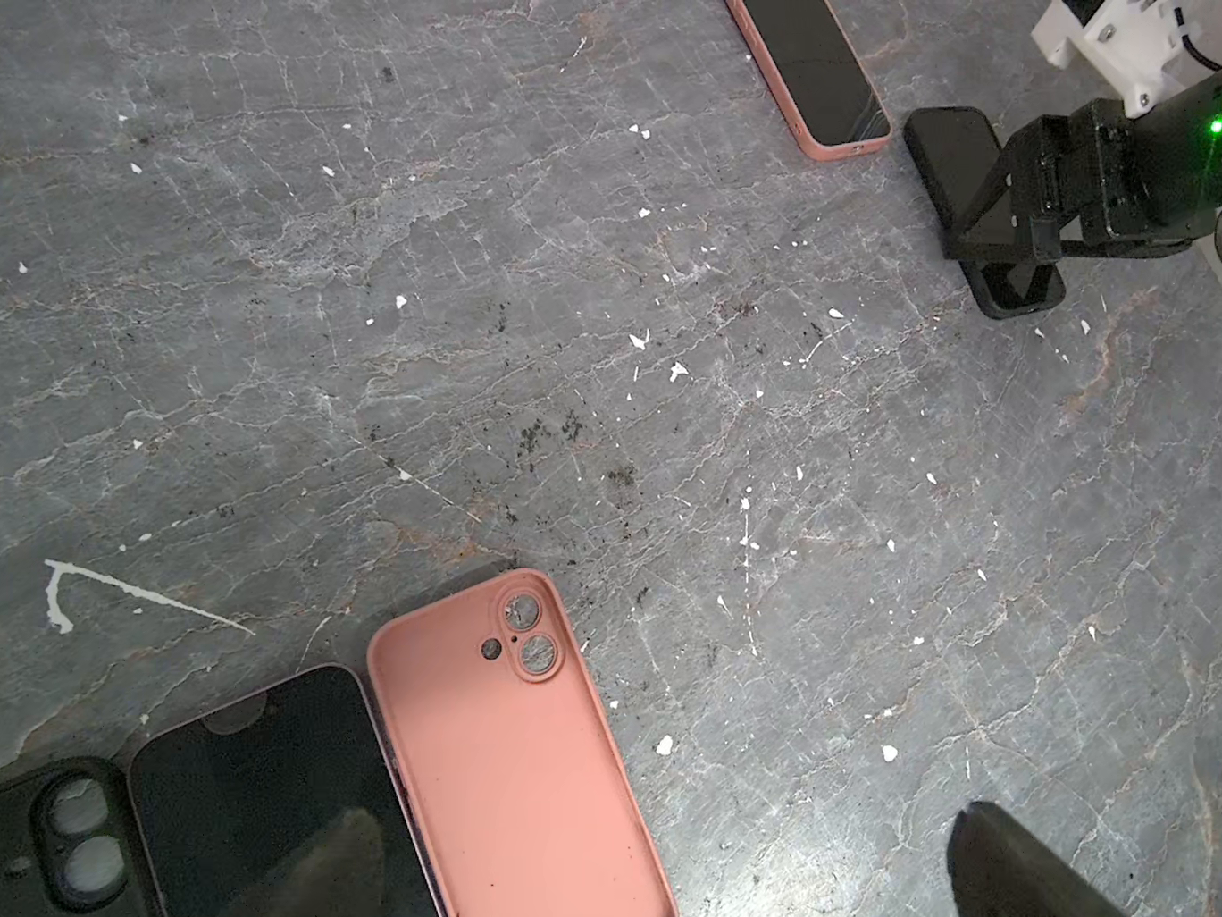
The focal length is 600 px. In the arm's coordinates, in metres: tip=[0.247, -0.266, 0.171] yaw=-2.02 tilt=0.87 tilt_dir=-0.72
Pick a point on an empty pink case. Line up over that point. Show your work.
Empty pink case: pixel (529, 817)
Where the gripper would land: (547, 794)
Gap right in the image ≈ -0.006 m
Gap up in the image ≈ -0.008 m
Image right, in the arm's axes = (cos(yaw), sin(yaw)) = (cos(-2.02), sin(-2.02)) = (-0.434, -0.901)
Image up, in the arm's axes = (-sin(yaw), cos(yaw)) = (0.901, -0.434)
Move = gap right × image right + gap up × image up = -0.006 × (-0.434, -0.901) + (-0.008) × (0.901, -0.434) = (-0.005, 0.009) m
Goal = tip + move = (0.247, -0.266) + (-0.005, 0.009) = (0.242, -0.257) m
Distance to move = √((-0.005)² + 0.009²) = 0.010 m
Lined up before moving (within 0.02 m)? 0.010 < 0.02, so yes
